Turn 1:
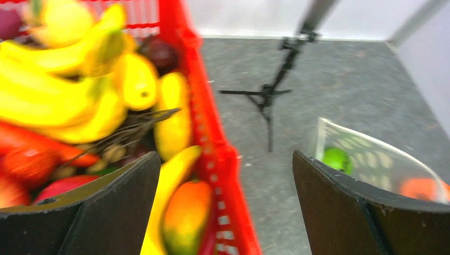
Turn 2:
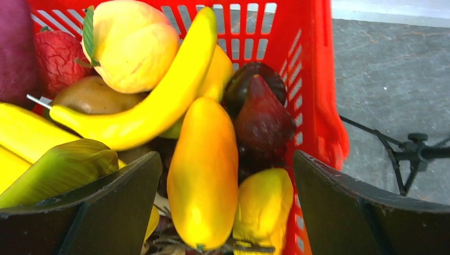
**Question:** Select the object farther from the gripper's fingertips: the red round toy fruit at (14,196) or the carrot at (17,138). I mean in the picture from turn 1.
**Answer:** the carrot

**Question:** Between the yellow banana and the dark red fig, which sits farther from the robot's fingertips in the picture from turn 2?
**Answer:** the yellow banana

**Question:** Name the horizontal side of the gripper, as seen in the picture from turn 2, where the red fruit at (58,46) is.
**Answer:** left

